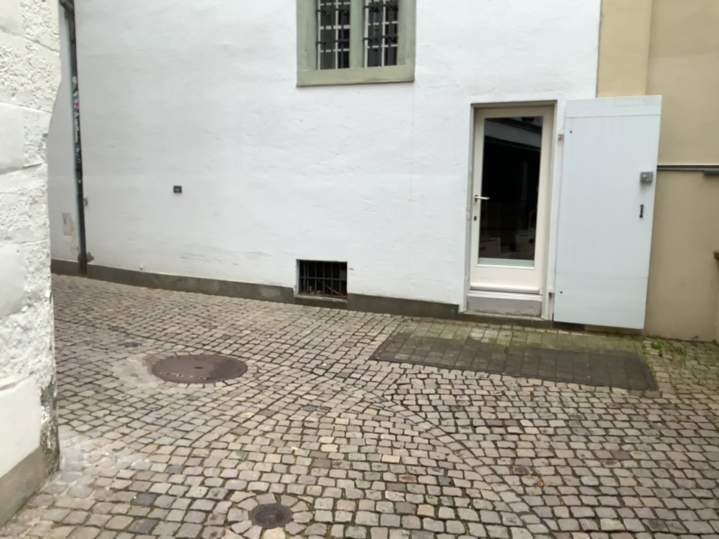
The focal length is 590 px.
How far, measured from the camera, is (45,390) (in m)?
2.87

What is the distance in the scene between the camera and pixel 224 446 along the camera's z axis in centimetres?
332

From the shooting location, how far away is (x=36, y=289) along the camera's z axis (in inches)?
108

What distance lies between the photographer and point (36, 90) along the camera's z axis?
263 cm

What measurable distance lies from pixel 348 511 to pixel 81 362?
9.01 feet

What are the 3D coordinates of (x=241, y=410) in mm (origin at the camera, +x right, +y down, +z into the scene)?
(-728, 911, 3857)

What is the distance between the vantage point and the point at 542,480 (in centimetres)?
307

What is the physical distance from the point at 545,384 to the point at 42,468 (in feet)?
11.0

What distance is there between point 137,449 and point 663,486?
9.01ft

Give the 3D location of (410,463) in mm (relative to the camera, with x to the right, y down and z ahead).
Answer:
(308, 1055, 3234)

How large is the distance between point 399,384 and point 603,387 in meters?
1.52

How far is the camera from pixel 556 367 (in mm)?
4910

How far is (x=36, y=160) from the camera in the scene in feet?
8.79

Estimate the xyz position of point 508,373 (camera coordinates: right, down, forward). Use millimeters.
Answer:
(1246, 835, 4777)

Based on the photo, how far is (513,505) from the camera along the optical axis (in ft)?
9.30

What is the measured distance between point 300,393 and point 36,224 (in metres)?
2.16

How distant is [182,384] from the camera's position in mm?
4238
